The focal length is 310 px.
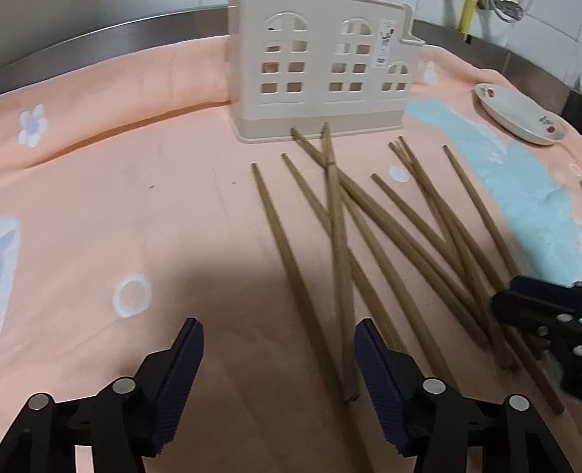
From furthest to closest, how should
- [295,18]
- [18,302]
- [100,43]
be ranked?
1. [100,43]
2. [295,18]
3. [18,302]

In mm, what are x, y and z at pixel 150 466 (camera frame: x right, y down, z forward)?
(-63, 104, 102)

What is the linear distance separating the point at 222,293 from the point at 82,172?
190mm

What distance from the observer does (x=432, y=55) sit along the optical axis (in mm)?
403

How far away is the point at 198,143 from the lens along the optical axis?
0.877 ft

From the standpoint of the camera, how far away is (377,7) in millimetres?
204

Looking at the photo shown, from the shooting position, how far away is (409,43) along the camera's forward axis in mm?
246

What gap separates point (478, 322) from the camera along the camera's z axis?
0.167 meters

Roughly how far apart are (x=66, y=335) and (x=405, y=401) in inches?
6.86

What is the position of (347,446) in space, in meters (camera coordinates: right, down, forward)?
(0.027, 0.097, 0.119)

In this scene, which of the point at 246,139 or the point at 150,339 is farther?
the point at 246,139

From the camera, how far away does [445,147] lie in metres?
0.308

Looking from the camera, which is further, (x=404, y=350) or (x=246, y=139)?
(x=246, y=139)

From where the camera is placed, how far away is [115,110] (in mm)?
263

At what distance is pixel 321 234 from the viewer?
8.10 inches

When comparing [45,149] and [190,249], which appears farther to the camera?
[45,149]

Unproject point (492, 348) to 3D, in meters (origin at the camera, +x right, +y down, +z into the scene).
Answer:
(0.127, 0.069, 0.156)

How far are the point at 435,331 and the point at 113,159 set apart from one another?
292 millimetres

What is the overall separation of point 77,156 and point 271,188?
20.5 cm

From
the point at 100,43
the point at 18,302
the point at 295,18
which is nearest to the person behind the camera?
the point at 18,302

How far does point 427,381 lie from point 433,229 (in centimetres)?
16.8

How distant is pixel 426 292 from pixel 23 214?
324 mm

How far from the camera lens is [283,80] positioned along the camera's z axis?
240 mm
